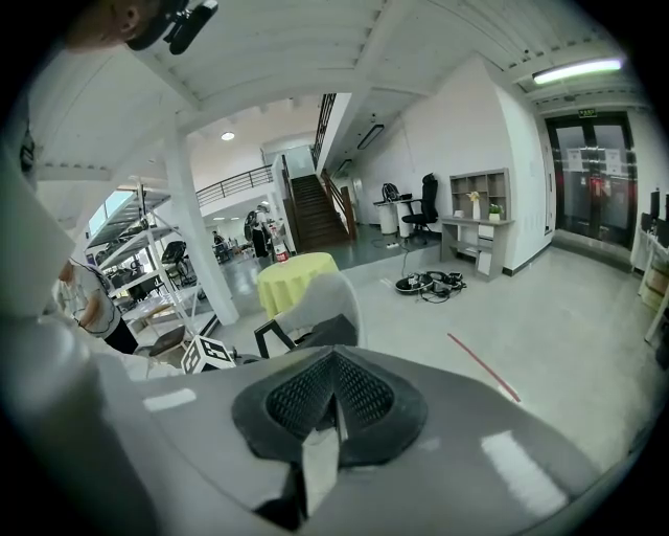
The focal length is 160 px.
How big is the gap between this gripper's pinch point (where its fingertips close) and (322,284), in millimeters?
569

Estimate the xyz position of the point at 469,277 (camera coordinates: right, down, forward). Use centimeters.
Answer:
(170.4, 13.0, 164.2)

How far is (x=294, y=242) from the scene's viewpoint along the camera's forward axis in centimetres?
359.7

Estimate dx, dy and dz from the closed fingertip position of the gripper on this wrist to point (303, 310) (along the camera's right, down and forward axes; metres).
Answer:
(-0.142, 0.149, 0.615)

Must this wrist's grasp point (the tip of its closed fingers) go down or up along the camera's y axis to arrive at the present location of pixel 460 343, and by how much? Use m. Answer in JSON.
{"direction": "down", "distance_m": 0.521}

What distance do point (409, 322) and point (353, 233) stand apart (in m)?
2.780

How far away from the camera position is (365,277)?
7.107 feet

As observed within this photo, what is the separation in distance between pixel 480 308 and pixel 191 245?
10.336 feet

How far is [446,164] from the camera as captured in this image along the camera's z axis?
1879mm

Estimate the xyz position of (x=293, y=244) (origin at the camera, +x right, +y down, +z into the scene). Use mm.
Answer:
(-982, -541, 3584)

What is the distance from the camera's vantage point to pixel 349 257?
254.9 cm

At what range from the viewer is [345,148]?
12.722 ft

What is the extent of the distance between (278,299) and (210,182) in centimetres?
778.1

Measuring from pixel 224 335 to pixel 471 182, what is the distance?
3743 millimetres

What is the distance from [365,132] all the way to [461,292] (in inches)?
153.79

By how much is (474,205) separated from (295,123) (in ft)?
23.544

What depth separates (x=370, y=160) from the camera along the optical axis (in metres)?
4.138

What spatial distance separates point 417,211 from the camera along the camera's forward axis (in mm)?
2895

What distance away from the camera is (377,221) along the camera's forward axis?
16.363 feet

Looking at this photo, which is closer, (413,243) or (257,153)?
(413,243)

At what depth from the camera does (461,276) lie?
5.427 feet

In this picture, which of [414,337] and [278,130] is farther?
[278,130]

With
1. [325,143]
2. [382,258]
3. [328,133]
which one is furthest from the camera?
[325,143]

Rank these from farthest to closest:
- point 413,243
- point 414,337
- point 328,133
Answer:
point 328,133, point 413,243, point 414,337

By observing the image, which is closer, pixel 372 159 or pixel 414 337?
pixel 414 337

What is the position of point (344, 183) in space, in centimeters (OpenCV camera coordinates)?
(37.3, -344.0, 601.3)

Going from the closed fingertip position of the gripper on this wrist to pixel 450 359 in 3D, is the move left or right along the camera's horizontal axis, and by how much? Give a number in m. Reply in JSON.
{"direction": "right", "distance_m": 0.802}
